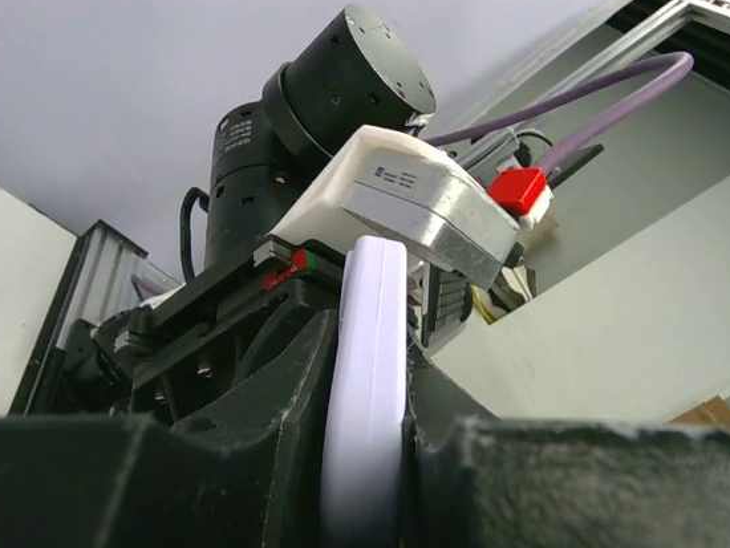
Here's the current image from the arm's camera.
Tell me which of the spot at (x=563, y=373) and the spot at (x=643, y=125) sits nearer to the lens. The spot at (x=563, y=373)
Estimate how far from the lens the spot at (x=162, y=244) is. 87.9 cm
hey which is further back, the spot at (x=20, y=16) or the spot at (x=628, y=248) The spot at (x=628, y=248)
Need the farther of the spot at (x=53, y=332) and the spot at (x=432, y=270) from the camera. The spot at (x=432, y=270)
